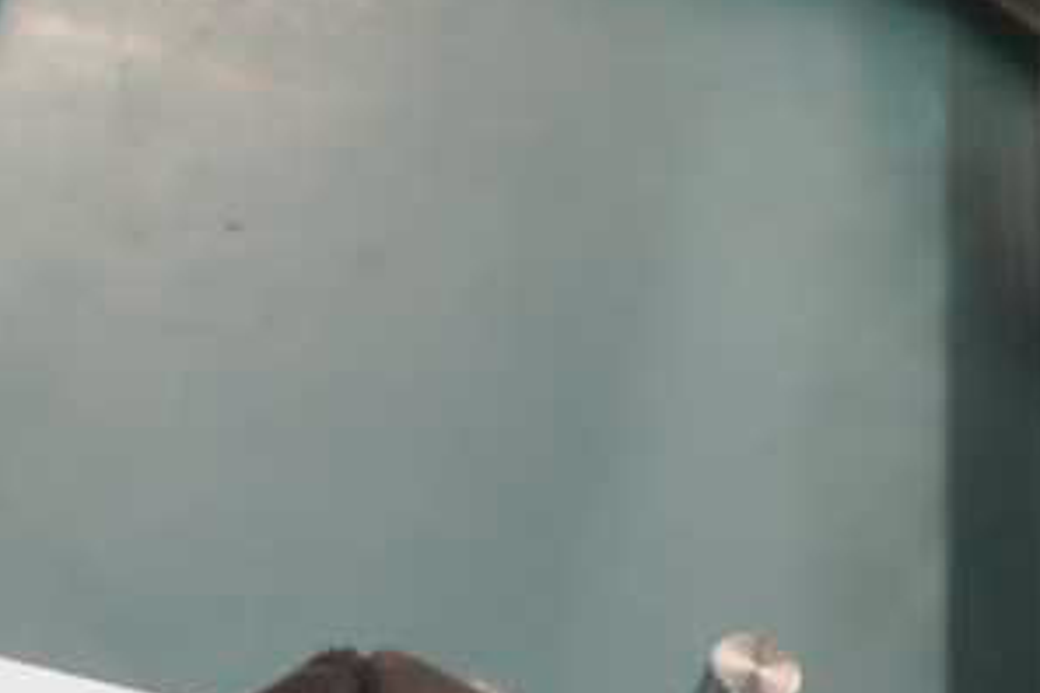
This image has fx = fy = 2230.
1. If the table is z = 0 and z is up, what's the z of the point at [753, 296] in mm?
It's 0 mm up.
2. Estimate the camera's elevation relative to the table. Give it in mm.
The camera is at 286 mm.
